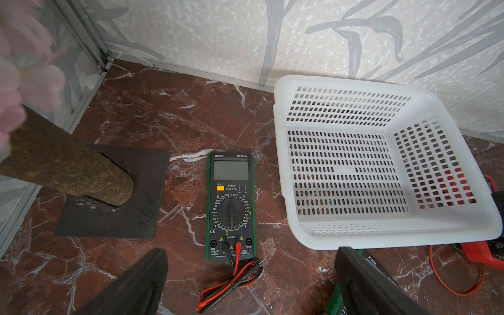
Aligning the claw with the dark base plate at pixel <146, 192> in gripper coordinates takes 18.0 centimeters to the left and 10.1 centimeters down.
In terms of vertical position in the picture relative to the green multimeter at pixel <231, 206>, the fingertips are further down.
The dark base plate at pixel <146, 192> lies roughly 27.7 centimeters from the fingertips.
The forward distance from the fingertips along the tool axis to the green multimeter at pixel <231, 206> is 16.3 centimeters.
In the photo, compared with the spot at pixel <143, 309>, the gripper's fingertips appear higher.
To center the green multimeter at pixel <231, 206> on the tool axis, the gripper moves 3.2 centimeters to the left and 11.3 centimeters down.
